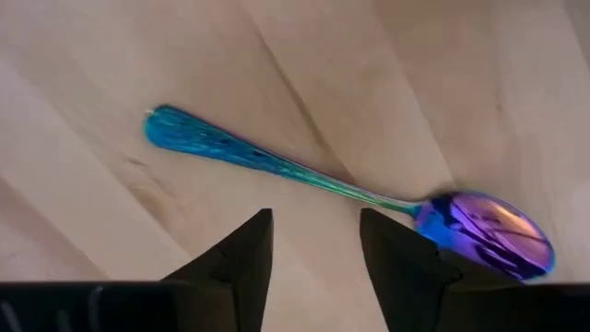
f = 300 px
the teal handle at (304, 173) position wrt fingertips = 0.5 centimeters left; 0.2 centimeters up; 3.7 centimeters forward
